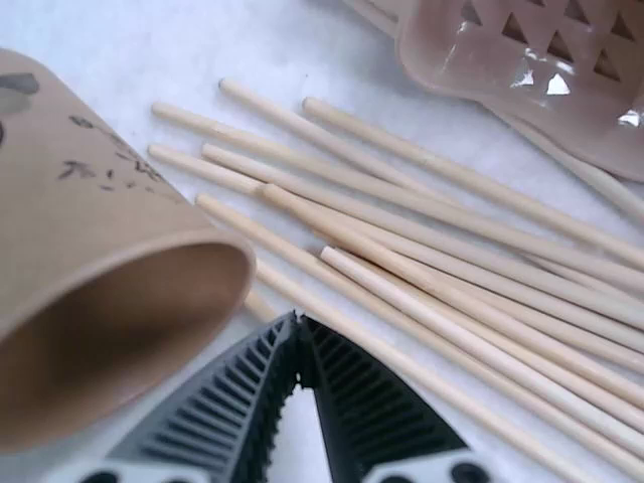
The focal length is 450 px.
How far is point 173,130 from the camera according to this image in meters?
0.161

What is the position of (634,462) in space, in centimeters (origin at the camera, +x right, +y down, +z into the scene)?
(8.6, 6.1, 12.5)

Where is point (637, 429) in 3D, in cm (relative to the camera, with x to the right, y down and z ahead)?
(8.9, 5.3, 12.8)

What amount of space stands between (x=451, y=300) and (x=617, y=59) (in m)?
0.095

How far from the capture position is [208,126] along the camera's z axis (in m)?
0.158

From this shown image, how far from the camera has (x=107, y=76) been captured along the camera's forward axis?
0.549 ft

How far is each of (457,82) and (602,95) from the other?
0.047 meters

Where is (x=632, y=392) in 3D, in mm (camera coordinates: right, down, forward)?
(88, 43, 129)

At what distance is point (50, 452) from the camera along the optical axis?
14.1 centimetres

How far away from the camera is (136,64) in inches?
6.59

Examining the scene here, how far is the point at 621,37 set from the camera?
145 millimetres

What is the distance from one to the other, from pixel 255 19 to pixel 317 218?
7.9 centimetres

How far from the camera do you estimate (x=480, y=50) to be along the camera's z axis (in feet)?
0.513

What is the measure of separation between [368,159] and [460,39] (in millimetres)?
53

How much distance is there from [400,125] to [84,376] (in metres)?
0.126

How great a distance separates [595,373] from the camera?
0.429 feet

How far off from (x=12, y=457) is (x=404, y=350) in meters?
0.127

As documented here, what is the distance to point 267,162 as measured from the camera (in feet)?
0.510
